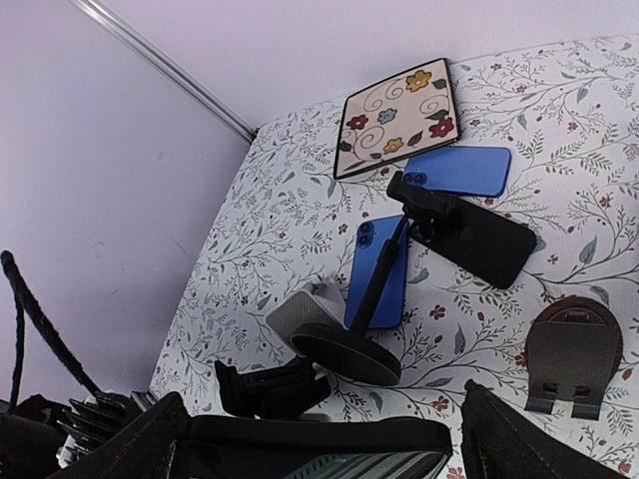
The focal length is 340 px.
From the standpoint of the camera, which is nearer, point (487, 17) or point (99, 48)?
point (487, 17)

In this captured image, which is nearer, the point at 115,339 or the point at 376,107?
the point at 376,107

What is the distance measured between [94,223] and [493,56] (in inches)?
32.72

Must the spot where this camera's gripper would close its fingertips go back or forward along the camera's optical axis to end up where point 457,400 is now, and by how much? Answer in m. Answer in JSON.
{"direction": "forward", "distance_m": 0.186}

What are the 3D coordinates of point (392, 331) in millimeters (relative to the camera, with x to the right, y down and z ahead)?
(80, 104, 362)

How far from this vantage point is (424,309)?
349mm

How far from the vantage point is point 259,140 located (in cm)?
83.0

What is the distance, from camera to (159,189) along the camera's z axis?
0.736 metres

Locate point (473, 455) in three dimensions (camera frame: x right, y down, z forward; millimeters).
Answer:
(47, 67, 82)

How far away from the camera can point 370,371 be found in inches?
11.89

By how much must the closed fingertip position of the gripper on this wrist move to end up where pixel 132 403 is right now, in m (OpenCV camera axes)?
(-0.077, 0.014, 0.018)

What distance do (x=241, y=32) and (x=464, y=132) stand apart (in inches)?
18.80

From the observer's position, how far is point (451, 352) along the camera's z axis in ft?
1.009

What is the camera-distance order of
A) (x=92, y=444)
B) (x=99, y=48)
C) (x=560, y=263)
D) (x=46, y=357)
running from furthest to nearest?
(x=99, y=48) > (x=46, y=357) > (x=560, y=263) > (x=92, y=444)

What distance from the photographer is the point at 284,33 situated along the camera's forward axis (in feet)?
1.864

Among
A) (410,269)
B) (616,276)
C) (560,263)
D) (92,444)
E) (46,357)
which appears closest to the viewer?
(92,444)

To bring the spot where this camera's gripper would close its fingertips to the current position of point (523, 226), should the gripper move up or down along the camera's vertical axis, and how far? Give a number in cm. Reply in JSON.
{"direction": "up", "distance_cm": 6.5}

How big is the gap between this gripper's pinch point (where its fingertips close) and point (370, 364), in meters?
0.201

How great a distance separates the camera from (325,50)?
580 millimetres

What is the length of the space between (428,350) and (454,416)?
75 mm

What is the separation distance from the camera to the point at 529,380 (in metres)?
0.223

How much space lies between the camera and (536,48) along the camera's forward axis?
401 millimetres

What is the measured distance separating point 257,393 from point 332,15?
59.0 cm

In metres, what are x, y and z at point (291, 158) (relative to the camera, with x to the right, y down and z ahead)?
(-0.060, -0.162, 0.678)

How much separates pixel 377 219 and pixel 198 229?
52.5 cm

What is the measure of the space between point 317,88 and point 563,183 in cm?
53.6

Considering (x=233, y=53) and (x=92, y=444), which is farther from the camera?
(x=233, y=53)
